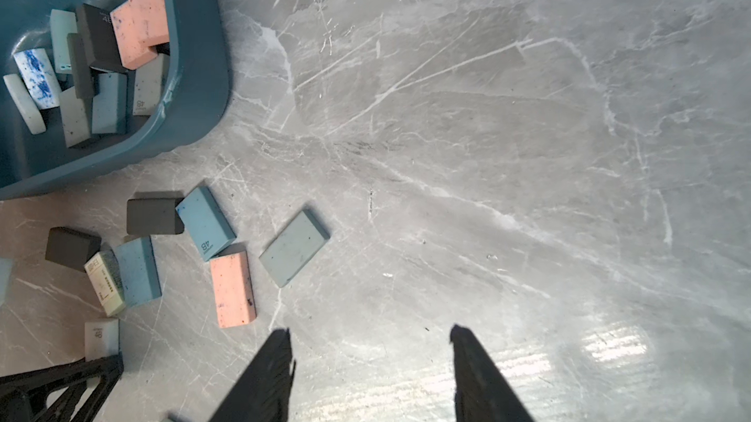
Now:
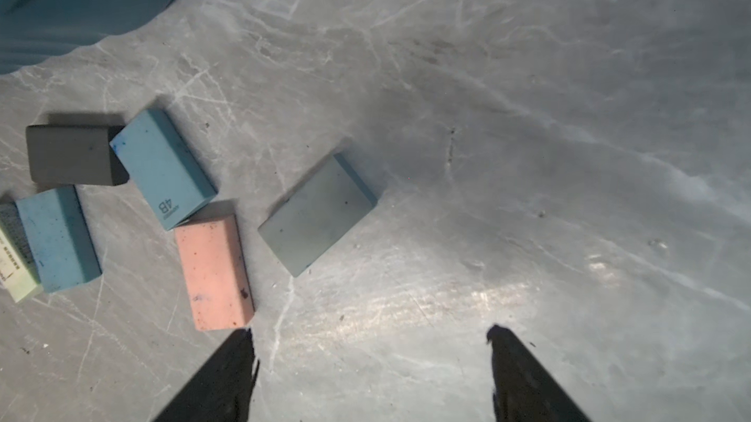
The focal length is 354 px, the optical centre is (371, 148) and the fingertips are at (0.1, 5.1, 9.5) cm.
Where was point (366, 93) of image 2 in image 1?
[322, 173]
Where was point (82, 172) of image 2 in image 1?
[158, 226]
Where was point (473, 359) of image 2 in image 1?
[392, 343]
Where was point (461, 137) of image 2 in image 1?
[376, 196]
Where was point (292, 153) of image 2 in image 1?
[281, 210]
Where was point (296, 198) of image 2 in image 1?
[281, 237]
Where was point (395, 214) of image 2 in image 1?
[340, 246]
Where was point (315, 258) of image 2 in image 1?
[293, 275]
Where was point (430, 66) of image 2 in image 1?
[357, 156]
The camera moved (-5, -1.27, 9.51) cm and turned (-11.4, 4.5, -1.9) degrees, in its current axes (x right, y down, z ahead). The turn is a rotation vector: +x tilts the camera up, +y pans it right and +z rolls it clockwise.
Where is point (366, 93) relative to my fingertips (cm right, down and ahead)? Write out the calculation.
Same point in image 1: (322, 173)
Lens distortion: small
Corrected for the turn = (322, 173) rotated by (11.4, -4.5, 1.9) degrees = (293, 100)
Parallax in x = 293 - 366 = -73 px
Pixels from centre = 293 - 371 = -78 px
Depth = (focal length * move right - pixels from centre * move ahead) / parallax = (354 * (-5) - (-78) * 9.51) / (-73) = (-1770 - (-741.78)) / (-73) = -1028.22 / (-73) = 14.1 cm
Right of the camera ≈ -0.2 cm
Down from the camera ≈ -2.0 cm
Offset = (right, down, depth) - fingertips = (-0.2, -2.0, 14.1) - (0.1, 5.1, 9.5) = (-0.3, -7.1, 4.6) cm
Between the fingers? no
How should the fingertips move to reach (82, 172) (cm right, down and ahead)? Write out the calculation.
Same point in image 1: (158, 226)
Lens distortion: small
Corrected for the turn = (158, 226) rotated by (11.4, -4.5, 1.9) degrees = (122, 149)
Parallax in x = 122 - 82 = 40 px
Pixels from centre = 122 - 371 = -249 px
Depth = (focal length * move right - pixels from centre * move ahead) / parallax = (354 * (-5) - (-249) * 9.51) / 40 = (-1770 - (-2367.99)) / 40 = 597.99 / 40 = 14.9 cm
Right of the camera = (x - centre x) * depth / focal length = (82 - 371) * 14.9 / 354 = -12.2 cm
Down from the camera = (y - centre y) * depth / focal length = (172 - 148) * 14.9 / 354 = 1.0 cm
Offset = (right, down, depth) - fingertips = (-12.2, 1.0, 14.9) - (0.1, 5.1, 9.5) = (-12.3, -4.1, 5.4) cm
Between the fingers? no
